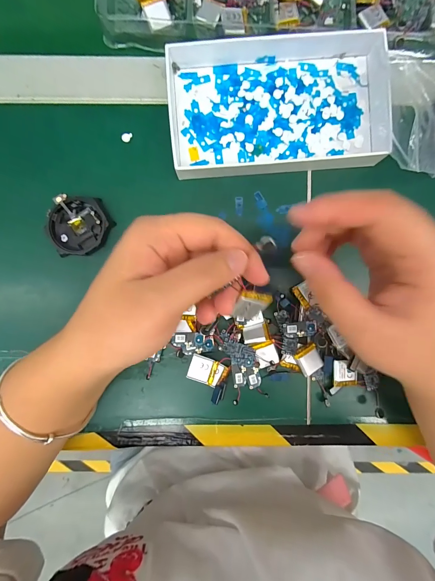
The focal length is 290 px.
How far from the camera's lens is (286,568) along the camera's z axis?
185mm

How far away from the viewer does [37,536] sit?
0.94m

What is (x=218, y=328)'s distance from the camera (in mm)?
247

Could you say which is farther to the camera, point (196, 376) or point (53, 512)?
point (53, 512)

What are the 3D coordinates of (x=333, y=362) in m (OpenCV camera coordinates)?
(0.100, 0.062, 0.248)

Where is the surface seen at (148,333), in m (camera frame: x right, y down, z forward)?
(-0.033, 0.021, 0.137)

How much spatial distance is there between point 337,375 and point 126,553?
20.7 cm

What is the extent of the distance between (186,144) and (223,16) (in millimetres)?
115

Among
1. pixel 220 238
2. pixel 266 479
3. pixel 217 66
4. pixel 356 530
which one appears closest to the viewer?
pixel 220 238

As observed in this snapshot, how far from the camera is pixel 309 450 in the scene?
365 mm

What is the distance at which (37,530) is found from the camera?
94.1 centimetres

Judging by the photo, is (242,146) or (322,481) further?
(322,481)

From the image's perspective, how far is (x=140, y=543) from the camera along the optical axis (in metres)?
0.22

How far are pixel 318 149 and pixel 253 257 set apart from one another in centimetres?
15.7

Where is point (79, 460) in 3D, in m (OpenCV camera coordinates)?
(-0.484, 0.596, 1.012)

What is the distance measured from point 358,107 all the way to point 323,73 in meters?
0.04

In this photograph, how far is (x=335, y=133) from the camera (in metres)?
0.25

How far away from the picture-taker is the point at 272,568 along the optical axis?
186mm

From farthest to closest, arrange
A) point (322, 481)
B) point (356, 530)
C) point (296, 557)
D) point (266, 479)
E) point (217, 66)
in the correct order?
point (322, 481) > point (266, 479) > point (217, 66) > point (356, 530) > point (296, 557)

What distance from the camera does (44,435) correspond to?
178 millimetres

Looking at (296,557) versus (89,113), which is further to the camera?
(89,113)

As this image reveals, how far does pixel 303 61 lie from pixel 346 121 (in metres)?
0.06

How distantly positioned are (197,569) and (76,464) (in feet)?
3.35
